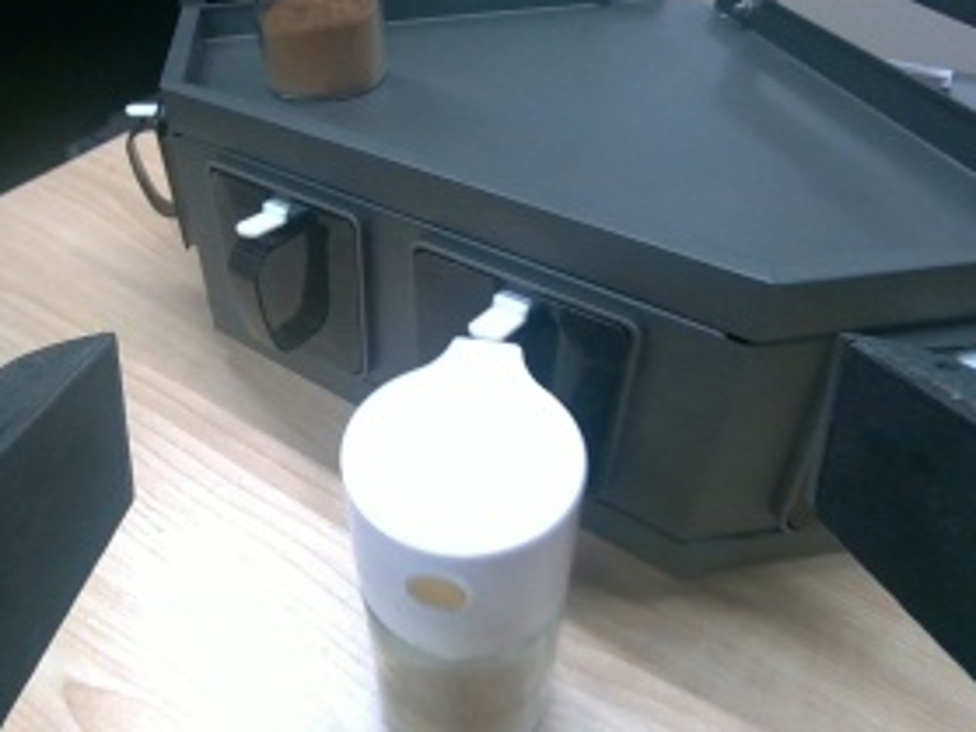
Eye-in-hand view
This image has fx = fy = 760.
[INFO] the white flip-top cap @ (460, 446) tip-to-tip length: 8.3 cm.
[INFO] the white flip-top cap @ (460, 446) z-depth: 19.9 cm.
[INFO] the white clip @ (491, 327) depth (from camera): 25.1 cm.
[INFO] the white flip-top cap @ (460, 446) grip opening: 5.7 cm.
